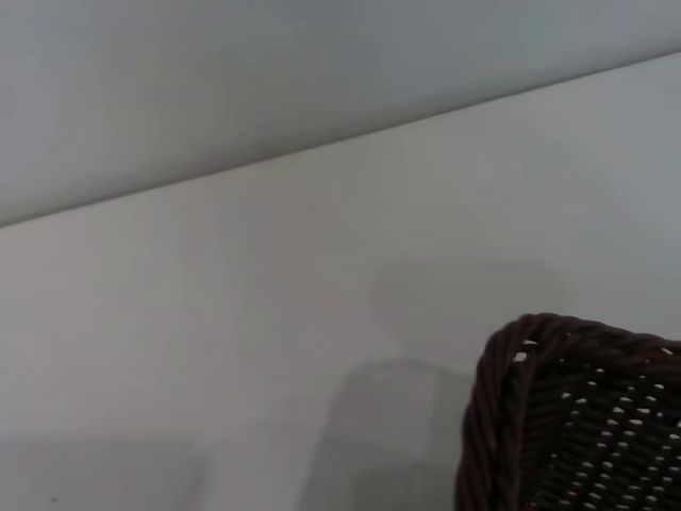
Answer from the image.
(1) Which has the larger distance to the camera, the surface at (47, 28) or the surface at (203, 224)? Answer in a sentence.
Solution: In terms of distance to the camera, between the surface at (47, 28) and the surface at (203, 224) the larger belongs to the surface at (203, 224).
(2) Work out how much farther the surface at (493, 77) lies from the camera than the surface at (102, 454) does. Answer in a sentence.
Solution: How much farther the surface at (493, 77) is than the surface at (102, 454) from the camera: 5.9 inches.
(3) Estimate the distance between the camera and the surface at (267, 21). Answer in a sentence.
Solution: The distance between the lens and the surface at (267, 21) is 11.4 inches.
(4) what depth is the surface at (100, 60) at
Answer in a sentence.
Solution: The z-distance from the camera to the surface at (100, 60) is 10.7 inches.
